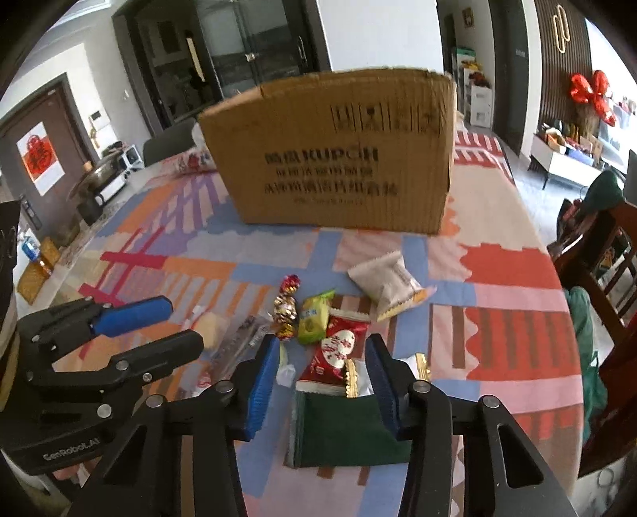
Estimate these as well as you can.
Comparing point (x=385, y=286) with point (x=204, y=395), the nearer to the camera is point (x=204, y=395).
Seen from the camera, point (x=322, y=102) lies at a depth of 5.9in.
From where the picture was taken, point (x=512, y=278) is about 6.9in away.
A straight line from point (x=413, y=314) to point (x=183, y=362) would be 6.3in long.
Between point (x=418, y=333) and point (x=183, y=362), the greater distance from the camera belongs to point (x=418, y=333).
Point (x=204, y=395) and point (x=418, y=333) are 5.8in apart.
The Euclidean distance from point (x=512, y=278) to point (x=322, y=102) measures 8.7in.
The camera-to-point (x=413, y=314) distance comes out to 7.0in.
